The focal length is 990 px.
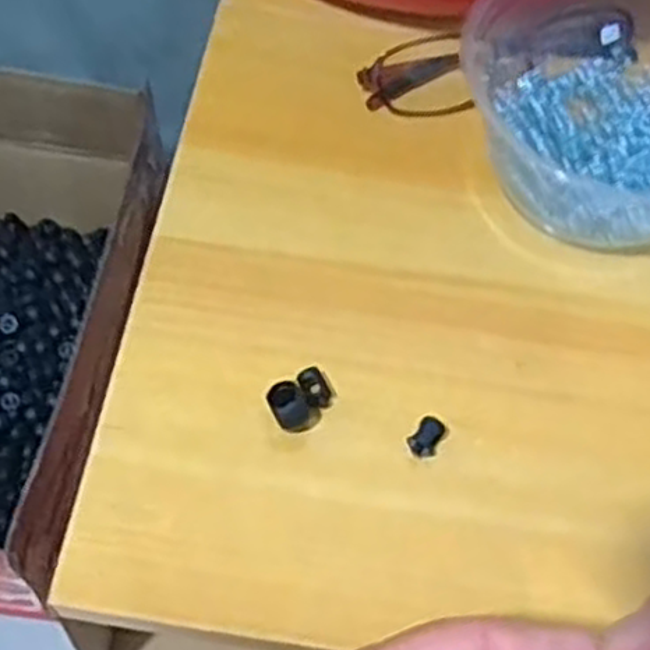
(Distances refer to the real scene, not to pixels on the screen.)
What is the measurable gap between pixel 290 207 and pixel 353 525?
147mm

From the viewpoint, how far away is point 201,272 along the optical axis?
0.40 metres

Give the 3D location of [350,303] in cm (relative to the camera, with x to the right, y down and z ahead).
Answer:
(1.0, -0.9, 40.3)

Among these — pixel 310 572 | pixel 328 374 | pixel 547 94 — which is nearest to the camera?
pixel 310 572

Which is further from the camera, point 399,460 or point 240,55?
point 240,55

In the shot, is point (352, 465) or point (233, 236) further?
point (233, 236)

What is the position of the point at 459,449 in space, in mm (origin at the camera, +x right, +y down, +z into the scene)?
(50, 47, 367)

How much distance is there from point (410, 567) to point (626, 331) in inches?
5.31

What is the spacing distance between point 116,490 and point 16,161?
1.798 ft

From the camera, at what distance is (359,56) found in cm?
46.5

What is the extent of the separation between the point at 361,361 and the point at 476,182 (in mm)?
105

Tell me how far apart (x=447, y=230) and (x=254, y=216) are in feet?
0.27

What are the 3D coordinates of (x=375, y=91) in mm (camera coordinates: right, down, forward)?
(23, -104, 450)

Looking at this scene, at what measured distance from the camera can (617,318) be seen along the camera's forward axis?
402 millimetres

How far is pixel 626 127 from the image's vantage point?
0.44 metres

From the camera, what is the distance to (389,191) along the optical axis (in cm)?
43.5

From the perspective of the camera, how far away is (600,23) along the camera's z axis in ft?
1.55

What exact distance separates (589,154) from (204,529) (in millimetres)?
227

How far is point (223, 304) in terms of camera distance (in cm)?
39.4

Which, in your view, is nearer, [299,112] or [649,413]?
[649,413]

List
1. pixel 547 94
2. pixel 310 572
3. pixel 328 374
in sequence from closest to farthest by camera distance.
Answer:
1. pixel 310 572
2. pixel 328 374
3. pixel 547 94

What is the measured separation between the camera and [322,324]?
39.4 cm

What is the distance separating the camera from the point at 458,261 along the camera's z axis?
1.367 feet
